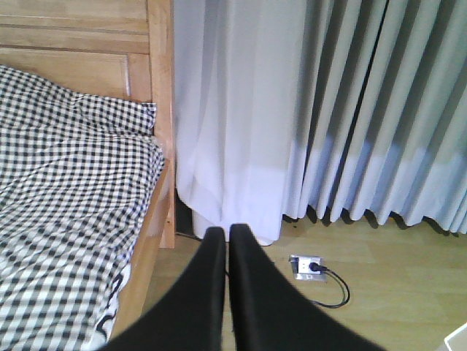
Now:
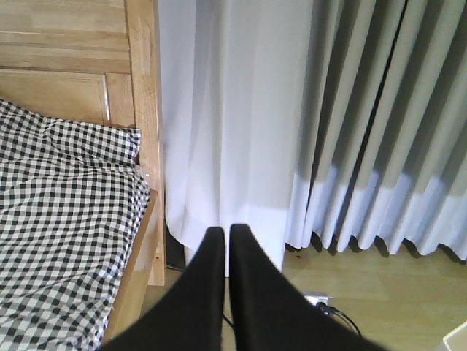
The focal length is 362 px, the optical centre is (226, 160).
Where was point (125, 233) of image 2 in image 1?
[146, 185]
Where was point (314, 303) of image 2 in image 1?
[308, 264]
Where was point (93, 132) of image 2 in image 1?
[116, 105]
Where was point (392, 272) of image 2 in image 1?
[380, 240]
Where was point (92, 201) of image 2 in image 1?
[118, 159]
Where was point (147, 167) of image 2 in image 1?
[161, 138]
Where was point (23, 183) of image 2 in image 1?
[60, 143]
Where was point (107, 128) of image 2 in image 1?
[128, 102]
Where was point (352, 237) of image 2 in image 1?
[344, 209]
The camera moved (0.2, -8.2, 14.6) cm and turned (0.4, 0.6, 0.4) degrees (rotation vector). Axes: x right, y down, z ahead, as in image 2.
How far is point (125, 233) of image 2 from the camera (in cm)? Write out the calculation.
In image 1: (146, 185)
Lens distortion: small
Corrected for the turn = (146, 185) rotated by (-0.4, -0.6, -0.4) degrees = (142, 188)
Parallax in y = 188 - 233 = -45 px
Pixels from centre = 188 - 160 = 28 px
Depth = (focal length * move down - pixels from centre * move ahead) / parallax = (362 * (-8.2) - 28 * 14.6) / (-45) = (-2968.4 - 408.8) / (-45) = -3377.2 / (-45) = 75.0 cm
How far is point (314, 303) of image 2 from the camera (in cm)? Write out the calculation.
In image 1: (308, 264)
Lens distortion: small
Corrected for the turn = (308, 264) rotated by (-0.4, -0.6, -0.4) degrees = (305, 266)
Parallax in y = 266 - 303 = -37 px
Pixels from centre = 266 - 160 = 106 px
Depth = (focal length * move down - pixels from centre * move ahead) / parallax = (362 * (-8.2) - 106 * 14.6) / (-37) = (-2968.4 - 1547.6) / (-37) = -4516 / (-37) = 122.1 cm
